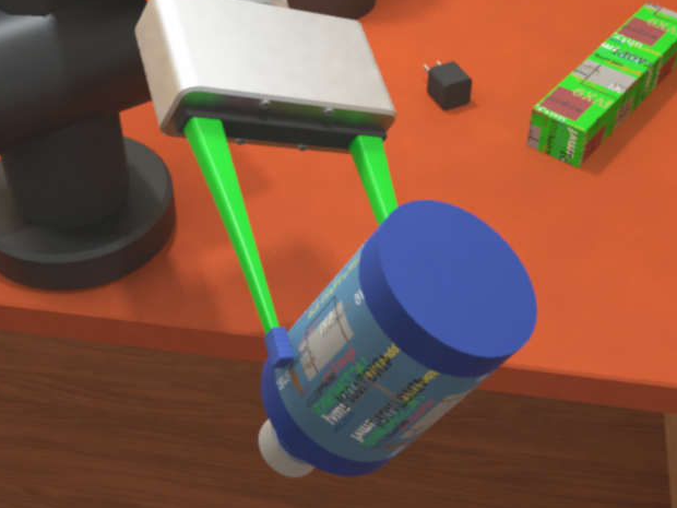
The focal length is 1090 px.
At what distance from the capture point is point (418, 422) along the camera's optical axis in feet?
1.363

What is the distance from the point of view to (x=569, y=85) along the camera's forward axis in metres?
0.873

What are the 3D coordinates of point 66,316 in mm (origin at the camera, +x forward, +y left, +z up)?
(747, 187, -43)

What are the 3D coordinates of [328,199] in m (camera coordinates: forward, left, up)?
(0.829, 0.008, 0.042)

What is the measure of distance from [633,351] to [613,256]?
0.295 ft

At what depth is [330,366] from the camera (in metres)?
0.408

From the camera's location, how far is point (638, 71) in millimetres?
888

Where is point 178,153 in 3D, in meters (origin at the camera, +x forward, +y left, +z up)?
(0.867, 0.128, 0.080)

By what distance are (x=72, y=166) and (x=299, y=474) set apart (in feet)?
1.052

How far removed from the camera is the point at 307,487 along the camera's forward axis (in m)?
1.471

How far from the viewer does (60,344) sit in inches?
64.89

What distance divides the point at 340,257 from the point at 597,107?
0.800 ft

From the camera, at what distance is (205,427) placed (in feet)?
5.054

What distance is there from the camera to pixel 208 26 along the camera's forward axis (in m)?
0.495

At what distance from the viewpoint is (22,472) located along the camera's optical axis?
1.485m
